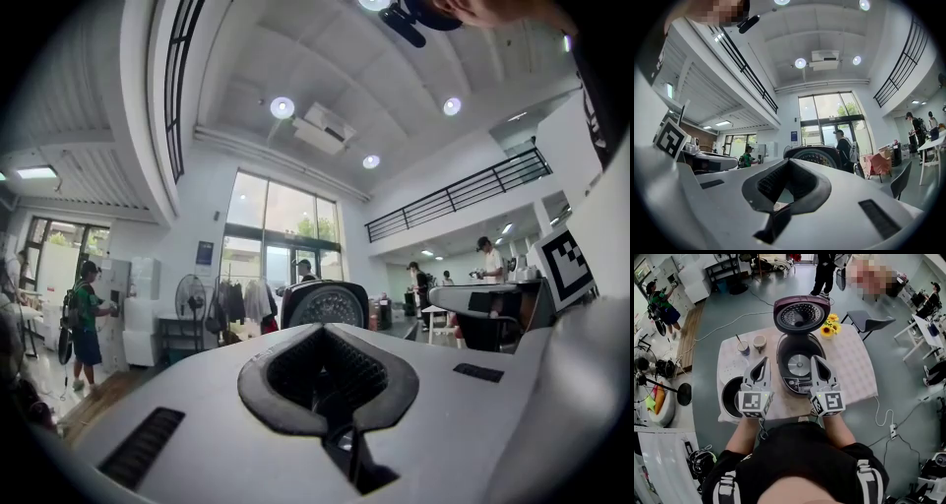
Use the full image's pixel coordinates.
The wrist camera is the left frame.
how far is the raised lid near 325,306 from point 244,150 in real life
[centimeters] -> 427.7 centimeters
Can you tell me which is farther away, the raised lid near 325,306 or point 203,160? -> Point 203,160
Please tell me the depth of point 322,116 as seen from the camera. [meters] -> 2.982 meters
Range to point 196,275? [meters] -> 2.238 meters
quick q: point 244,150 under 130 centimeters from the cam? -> No
